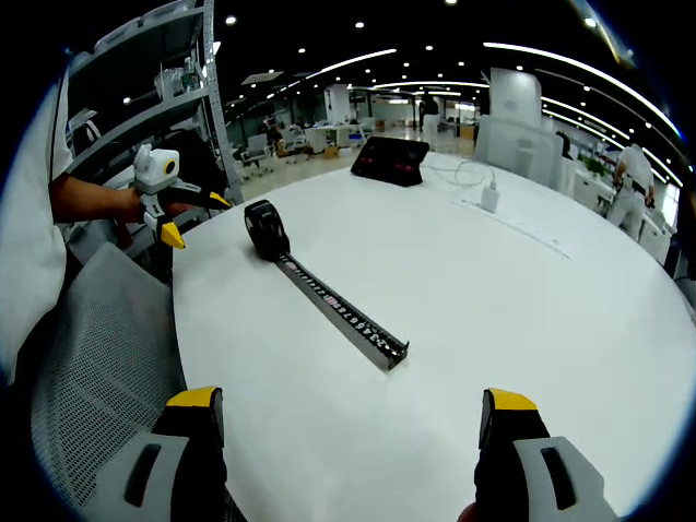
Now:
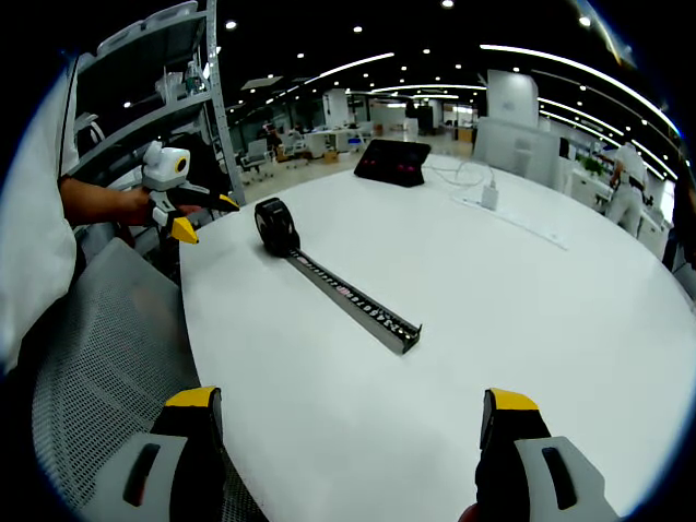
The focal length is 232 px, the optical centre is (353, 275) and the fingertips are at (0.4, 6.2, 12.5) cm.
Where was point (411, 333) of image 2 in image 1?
[398, 349]
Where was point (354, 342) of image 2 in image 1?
[339, 356]
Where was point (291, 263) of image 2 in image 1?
[279, 268]
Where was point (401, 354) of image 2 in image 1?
[387, 370]
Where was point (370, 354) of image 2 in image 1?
[357, 368]
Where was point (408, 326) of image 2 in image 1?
[395, 341]
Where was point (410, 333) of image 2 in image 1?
[396, 349]
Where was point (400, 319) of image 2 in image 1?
[387, 334]
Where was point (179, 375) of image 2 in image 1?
[170, 381]
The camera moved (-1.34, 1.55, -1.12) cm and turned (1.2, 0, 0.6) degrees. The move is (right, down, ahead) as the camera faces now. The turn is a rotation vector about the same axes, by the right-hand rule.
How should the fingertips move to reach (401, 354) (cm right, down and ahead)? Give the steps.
In image 1: (387, 370)
Lens distortion: too large to triangulate
Depth ~ 19.6 cm
Right of the camera ~ 4.3 cm
Down from the camera ~ 7.1 cm
From the fingertips = (right, down, depth) - fingertips = (4.3, 7.1, 19.6) - (0.4, 6.2, 12.5) = (3.9, 0.9, 7.1) cm
Would closing now pinch that exact spot? no
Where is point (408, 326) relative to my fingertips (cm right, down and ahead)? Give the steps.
In image 1: (395, 341)
Lens distortion: small
With the camera's turn undone = (395, 341) rotated by (-1.2, 0, -0.6) degrees = (396, 346)
Shift in y = 346 - 326 = 20 px
Pixels from centre = 346 - 275 = 71 px
Depth = (focal length * move down - pixels from centre * move ahead) / shift = (232 * 1.55 - 71 * (-1.12)) / 20 = (359.6 - (-79.52)) / 20 = 439.12 / 20 = 22.0 cm
Right of the camera ~ 5.4 cm
Down from the camera ~ 5.0 cm
From the fingertips = (right, down, depth) - fingertips = (5.4, 5.0, 22.0) - (0.4, 6.2, 12.5) = (5.0, -1.2, 9.5) cm
Would closing now pinch that exact spot? no
